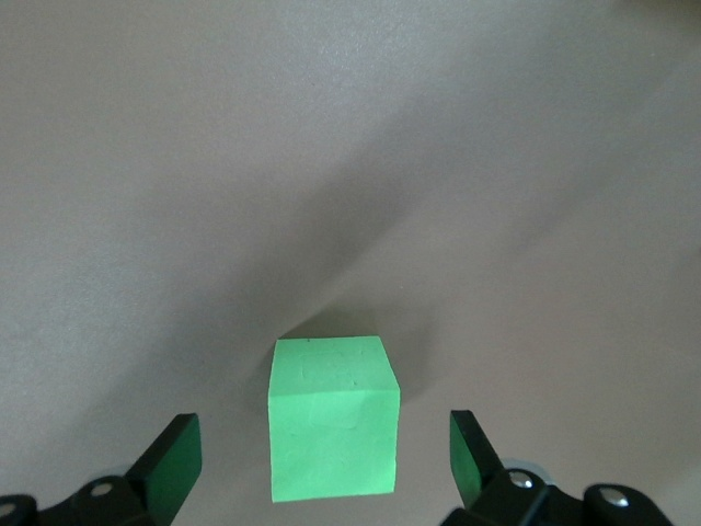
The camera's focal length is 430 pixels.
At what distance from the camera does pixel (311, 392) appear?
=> approx. 7.6 in
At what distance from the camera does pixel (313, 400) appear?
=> approx. 7.6 in
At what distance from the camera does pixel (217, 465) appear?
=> approx. 10.4 in
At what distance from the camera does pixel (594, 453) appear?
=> approx. 11.6 in
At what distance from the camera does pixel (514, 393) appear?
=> approx. 10.8 in
